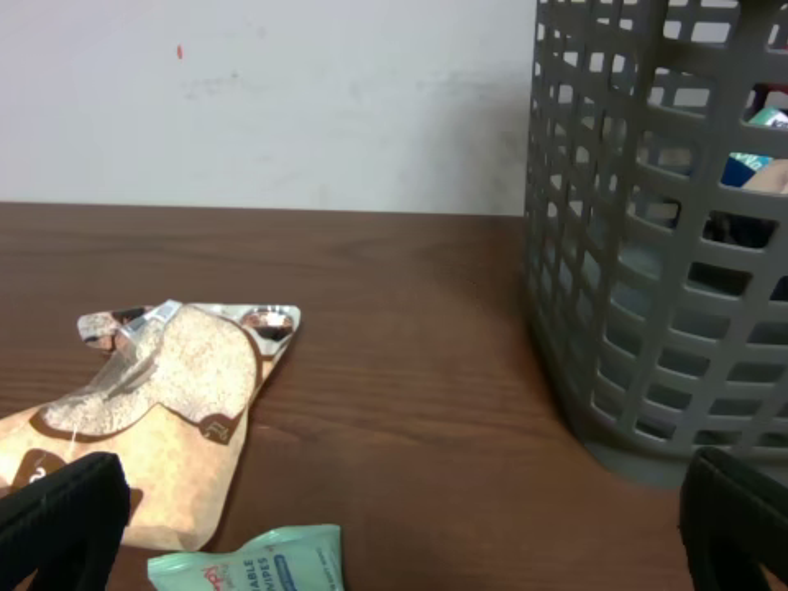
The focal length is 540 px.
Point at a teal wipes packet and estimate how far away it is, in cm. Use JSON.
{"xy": [288, 560], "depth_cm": 22.6}
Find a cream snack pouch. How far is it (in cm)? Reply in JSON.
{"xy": [156, 411], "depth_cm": 30.9}
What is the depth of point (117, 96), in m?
0.552
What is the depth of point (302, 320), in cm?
43.1
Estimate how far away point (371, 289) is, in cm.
47.3
